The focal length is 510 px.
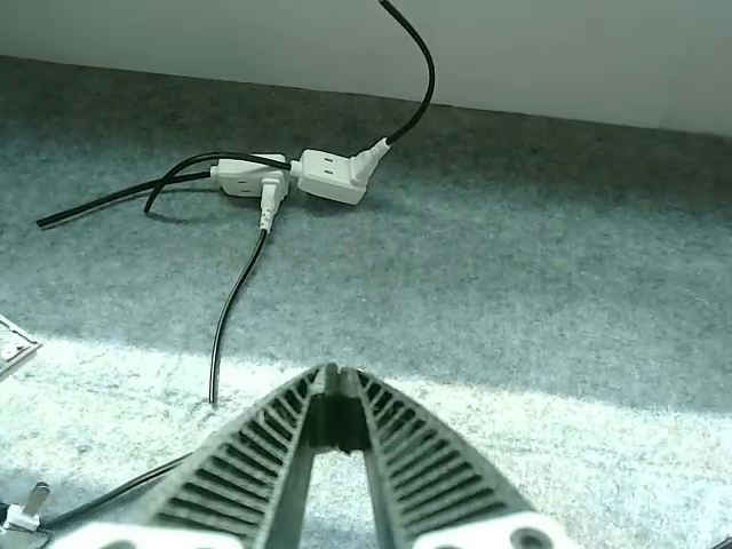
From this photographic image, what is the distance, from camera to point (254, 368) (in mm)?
322

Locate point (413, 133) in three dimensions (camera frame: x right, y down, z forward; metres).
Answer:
(0.029, -0.122, 0.444)

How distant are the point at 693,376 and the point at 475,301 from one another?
146 millimetres

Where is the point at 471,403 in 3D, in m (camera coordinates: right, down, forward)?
(0.057, 0.078, 0.317)

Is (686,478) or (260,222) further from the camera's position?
(260,222)

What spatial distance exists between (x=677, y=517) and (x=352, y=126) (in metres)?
0.36

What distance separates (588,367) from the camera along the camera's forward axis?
1.091ft

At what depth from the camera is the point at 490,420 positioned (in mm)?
311

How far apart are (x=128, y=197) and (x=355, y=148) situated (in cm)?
18.0

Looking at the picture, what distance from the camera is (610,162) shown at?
17.14 inches

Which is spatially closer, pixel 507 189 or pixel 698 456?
pixel 698 456

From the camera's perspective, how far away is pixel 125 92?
456 mm

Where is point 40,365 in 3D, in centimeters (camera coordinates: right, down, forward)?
(-20.8, 5.5, 31.7)

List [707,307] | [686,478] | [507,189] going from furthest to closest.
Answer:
[507,189] > [707,307] > [686,478]

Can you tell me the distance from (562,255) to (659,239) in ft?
0.26

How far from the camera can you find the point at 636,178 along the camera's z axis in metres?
0.43

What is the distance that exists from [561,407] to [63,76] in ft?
1.63

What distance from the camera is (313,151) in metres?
0.38

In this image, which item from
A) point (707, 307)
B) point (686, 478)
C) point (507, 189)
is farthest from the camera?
point (507, 189)

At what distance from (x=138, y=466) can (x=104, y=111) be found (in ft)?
1.01

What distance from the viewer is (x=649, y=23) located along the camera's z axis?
0.39 meters

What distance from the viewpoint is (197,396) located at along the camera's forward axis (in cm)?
31.0

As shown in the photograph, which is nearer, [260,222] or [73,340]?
[73,340]
